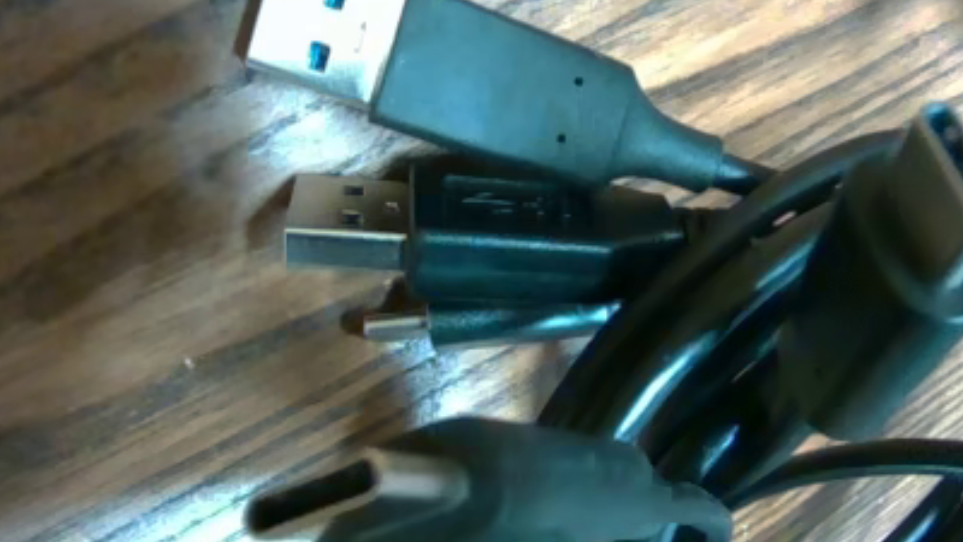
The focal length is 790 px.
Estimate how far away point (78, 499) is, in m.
0.09
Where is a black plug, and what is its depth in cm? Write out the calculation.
Position in the image: (899, 278)
Opposite edges: (829, 221), (959, 335)
Apparent span = √((959 − 829)² + (335 − 221)²) = 173 px
Real span ≈ 1.6 cm
Depth = focal length × real span / apparent span = 790 × 1.6 / 173 = 7.3 cm
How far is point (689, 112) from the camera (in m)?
0.11
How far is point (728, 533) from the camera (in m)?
0.11
